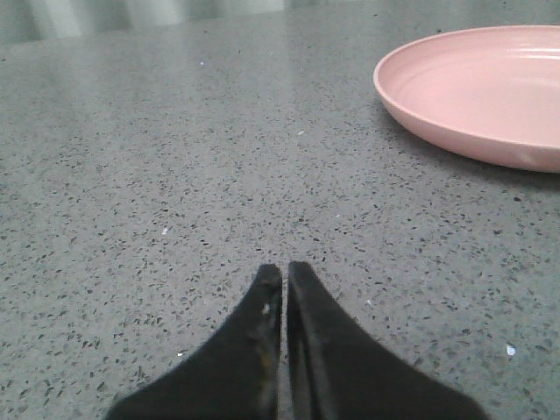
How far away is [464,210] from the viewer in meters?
0.21

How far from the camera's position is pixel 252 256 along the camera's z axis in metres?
0.20

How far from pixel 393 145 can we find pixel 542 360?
0.501 feet

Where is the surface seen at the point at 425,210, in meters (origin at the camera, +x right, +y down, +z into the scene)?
(0.072, 0.000, 0.214)

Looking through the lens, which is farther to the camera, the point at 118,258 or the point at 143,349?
the point at 118,258

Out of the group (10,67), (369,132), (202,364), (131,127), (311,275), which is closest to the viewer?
(202,364)

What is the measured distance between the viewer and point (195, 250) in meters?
0.21

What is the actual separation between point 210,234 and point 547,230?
0.15 m

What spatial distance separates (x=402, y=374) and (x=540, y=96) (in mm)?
298

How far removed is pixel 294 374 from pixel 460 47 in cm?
33.3

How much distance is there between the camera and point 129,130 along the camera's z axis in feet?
1.07

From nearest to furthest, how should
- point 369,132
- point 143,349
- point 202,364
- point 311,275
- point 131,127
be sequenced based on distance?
point 202,364 < point 311,275 < point 143,349 < point 369,132 < point 131,127

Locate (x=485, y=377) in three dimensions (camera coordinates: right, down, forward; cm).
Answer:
(6.7, 5.4, 14.4)

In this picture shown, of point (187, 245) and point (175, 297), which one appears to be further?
point (187, 245)

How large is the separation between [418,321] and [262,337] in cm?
10.5

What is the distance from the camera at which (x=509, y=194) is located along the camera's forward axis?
217 mm

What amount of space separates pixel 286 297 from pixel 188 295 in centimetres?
4.5

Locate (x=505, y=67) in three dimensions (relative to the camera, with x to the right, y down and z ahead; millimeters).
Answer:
(174, -111, 333)

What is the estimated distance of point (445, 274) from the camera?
0.18m

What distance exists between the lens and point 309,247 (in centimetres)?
20.1

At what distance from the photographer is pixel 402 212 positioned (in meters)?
0.21

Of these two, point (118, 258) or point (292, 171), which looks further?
point (292, 171)

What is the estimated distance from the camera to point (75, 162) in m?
0.29
